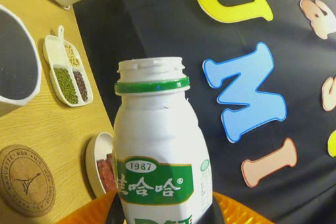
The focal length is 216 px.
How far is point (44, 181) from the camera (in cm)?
21.6
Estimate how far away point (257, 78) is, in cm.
80.5
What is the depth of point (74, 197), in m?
0.272
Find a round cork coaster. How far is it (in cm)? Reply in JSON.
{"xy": [25, 180], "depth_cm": 18.6}
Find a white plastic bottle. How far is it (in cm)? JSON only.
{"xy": [161, 160], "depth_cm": 9.5}
